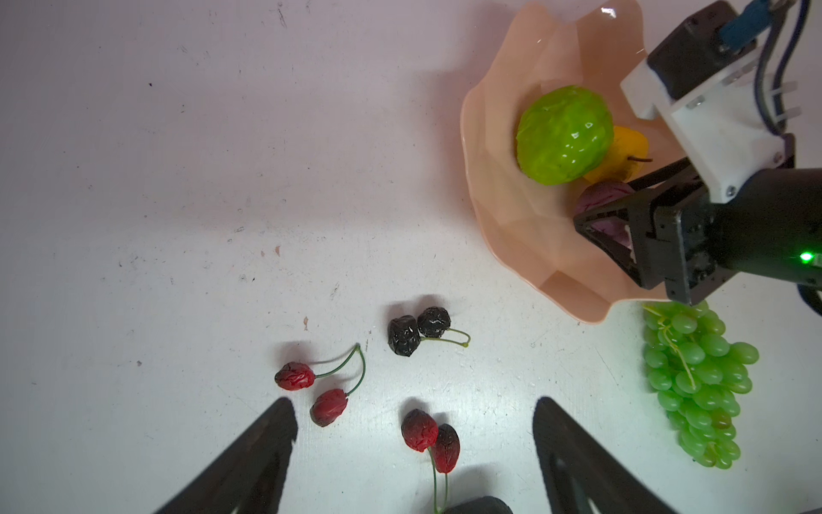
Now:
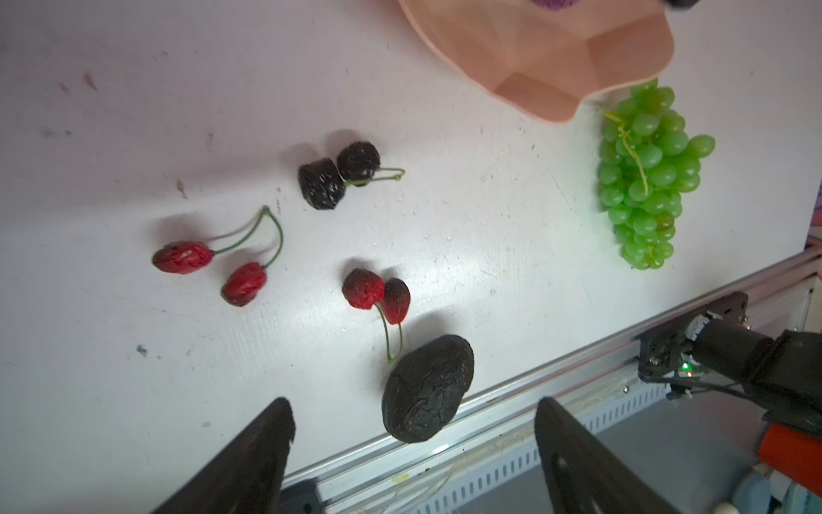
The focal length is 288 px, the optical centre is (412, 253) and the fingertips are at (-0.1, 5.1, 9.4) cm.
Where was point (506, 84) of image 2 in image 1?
[550, 280]
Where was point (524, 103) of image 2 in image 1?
[563, 301]
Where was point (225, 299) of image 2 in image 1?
[313, 417]
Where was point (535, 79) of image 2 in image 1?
[575, 279]
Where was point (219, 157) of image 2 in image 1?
[337, 304]
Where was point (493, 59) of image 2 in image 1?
[541, 260]
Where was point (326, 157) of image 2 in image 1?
[410, 315]
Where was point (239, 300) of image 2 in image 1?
[323, 421]
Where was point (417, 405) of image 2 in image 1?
out of view
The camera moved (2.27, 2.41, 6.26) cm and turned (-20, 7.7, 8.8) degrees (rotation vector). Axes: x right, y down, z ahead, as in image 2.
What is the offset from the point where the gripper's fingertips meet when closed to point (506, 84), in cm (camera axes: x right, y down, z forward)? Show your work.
In image 1: (550, 280)
Lens distortion: small, but non-square pixels can throw off triangulation
Depth by eye ~ 18.9 cm
Right of the camera ~ 6.2 cm
Down from the camera ~ -10.4 cm
Offset = (right, down, depth) - fingertips = (6.2, -10.4, 18.9) - (-0.1, 5.1, 9.4) = (6.3, -15.5, 9.5) cm
Between the fingers? no
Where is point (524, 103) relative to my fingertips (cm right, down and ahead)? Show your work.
In image 1: (563, 301)
Lens distortion: small, but non-square pixels can throw off triangulation
Depth by eye ~ 17.9 cm
Right of the camera ~ 6.9 cm
Down from the camera ~ -8.7 cm
Offset = (right, down, depth) - fingertips = (6.9, -8.7, 17.9) - (-0.1, 5.1, 9.4) = (7.0, -13.8, 8.5) cm
Between the fingers? no
